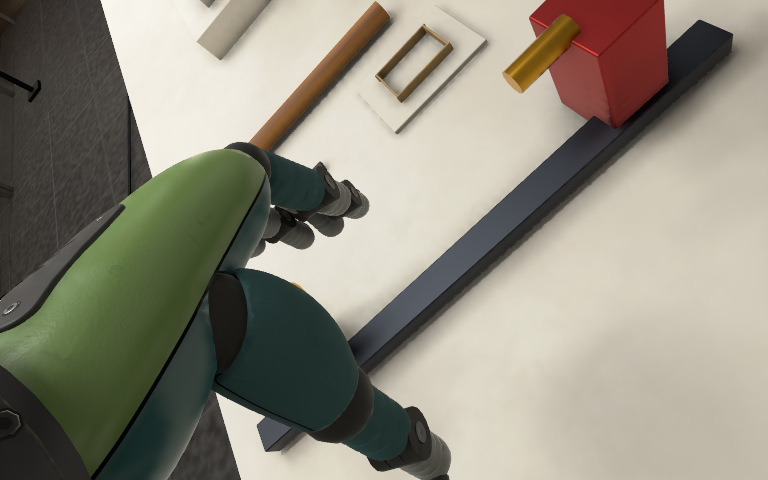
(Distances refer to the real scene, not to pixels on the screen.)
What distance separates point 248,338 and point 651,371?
0.374 m

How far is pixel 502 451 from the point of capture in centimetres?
40.3

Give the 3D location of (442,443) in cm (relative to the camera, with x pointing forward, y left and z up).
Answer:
(15.9, -2.1, -7.2)

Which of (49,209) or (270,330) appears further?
(49,209)

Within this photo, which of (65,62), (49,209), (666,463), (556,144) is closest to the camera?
(666,463)

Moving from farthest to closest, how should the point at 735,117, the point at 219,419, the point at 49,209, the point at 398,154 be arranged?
the point at 49,209
the point at 219,419
the point at 398,154
the point at 735,117

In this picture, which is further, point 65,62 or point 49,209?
point 65,62

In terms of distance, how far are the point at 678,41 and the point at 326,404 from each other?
1.542 ft

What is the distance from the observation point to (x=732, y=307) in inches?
13.74

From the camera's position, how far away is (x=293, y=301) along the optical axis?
0.337ft

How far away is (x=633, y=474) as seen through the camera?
0.348m

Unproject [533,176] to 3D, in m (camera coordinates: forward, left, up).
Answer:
(0.446, -0.148, 0.063)

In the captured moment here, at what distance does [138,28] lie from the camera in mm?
1242

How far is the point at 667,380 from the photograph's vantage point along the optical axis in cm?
35.6

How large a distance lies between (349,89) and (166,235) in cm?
62.8

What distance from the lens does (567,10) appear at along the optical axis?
1.188ft

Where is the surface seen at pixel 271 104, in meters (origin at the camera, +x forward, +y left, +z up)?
(0.776, 0.194, 0.233)

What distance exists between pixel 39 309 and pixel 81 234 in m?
0.028

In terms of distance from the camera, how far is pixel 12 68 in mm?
5322

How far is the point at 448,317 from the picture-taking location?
18.63 inches

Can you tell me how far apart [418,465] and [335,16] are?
2.508 feet

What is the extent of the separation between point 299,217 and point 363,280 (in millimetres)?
337

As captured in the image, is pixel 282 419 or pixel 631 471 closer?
pixel 282 419
